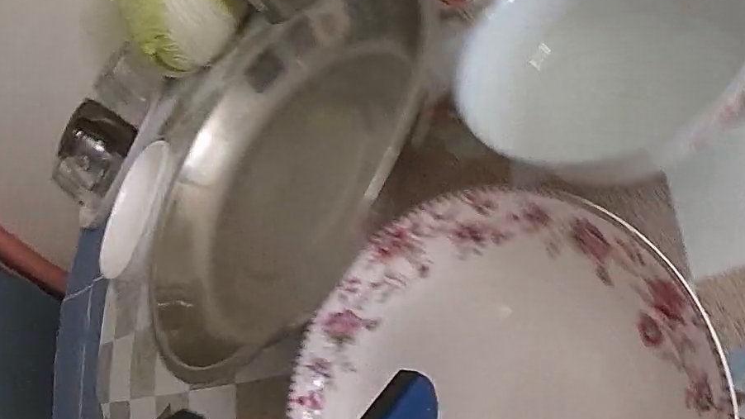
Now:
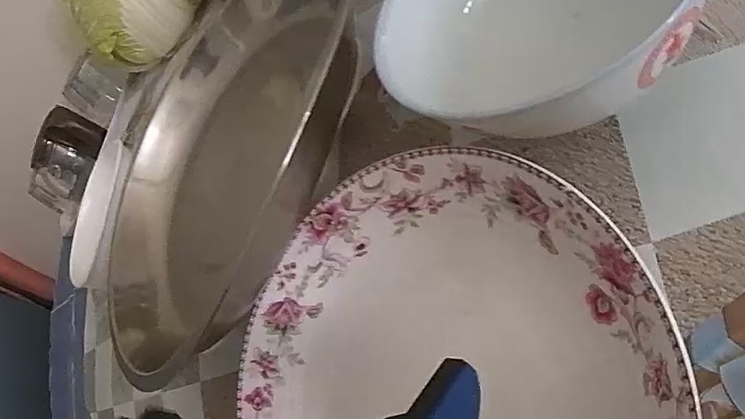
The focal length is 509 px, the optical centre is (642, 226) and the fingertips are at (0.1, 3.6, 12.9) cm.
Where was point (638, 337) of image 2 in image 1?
[683, 358]
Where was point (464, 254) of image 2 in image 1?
[524, 281]
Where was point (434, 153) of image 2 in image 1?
[505, 190]
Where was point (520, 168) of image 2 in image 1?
[586, 210]
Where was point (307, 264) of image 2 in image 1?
[370, 281]
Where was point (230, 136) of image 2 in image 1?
[284, 153]
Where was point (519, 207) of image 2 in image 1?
[581, 243]
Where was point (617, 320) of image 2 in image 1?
[664, 343]
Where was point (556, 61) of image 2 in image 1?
[618, 120]
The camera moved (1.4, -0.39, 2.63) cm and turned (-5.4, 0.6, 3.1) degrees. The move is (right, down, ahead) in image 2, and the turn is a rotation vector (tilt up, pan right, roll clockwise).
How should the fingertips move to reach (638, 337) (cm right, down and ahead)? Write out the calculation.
In image 1: (683, 358)
Lens distortion: small
Without the rotation = (683, 358) rotated by (5.4, -0.6, -3.1) degrees = (683, 306)
Disparity in x = 683 - 638 = 45 px
Pixels from centre = 683 - 642 = 41 px
Depth = (focal length × move right - pixels from centre × move ahead) / disparity = (509 × 1.4 - 41 × 2.63) / 45 = (712.6 - 107.83) / 45 = 604.77 / 45 = 13.4 cm
Right of the camera = (x - centre x) × depth / focal length = (638 - 642) × 13.4 / 509 = -0.1 cm
Down from the camera = (y - centre y) × depth / focal length = (337 - 226) × 13.4 / 509 = 2.9 cm
Offset = (right, down, depth) - fingertips = (-0.1, 2.9, 13.4) - (0.1, 3.6, 12.9) = (-0.2, -0.7, 0.5) cm
Between the fingers? maybe
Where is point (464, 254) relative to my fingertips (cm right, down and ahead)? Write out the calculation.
In image 1: (524, 281)
Lens distortion: too large to triangulate
Estimated depth ≈ 16.5 cm
Right of the camera ≈ -6.0 cm
Down from the camera ≈ 1.0 cm
Offset = (right, down, depth) - fingertips = (-6.0, 1.0, 16.5) - (0.1, 3.6, 12.9) = (-6.1, -2.6, 3.6) cm
Between the fingers? no
